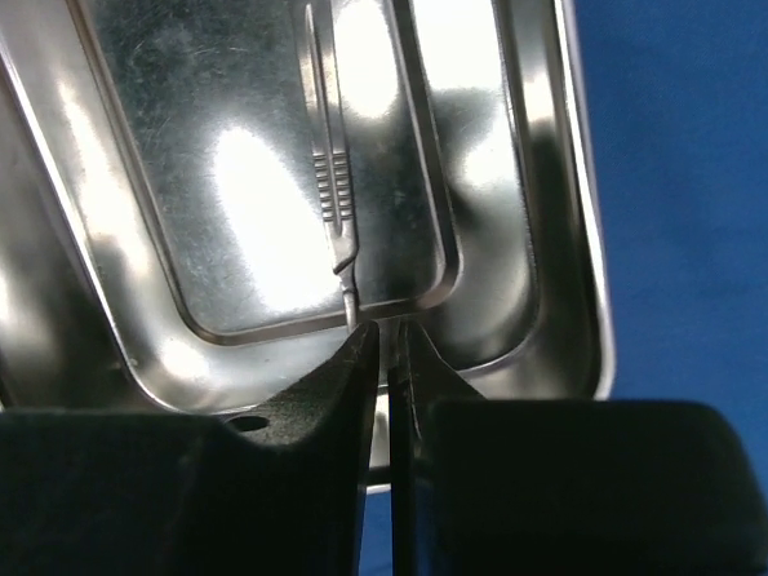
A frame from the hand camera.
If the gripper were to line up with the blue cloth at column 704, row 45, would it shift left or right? right
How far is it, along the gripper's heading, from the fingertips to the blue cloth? 5.5 cm
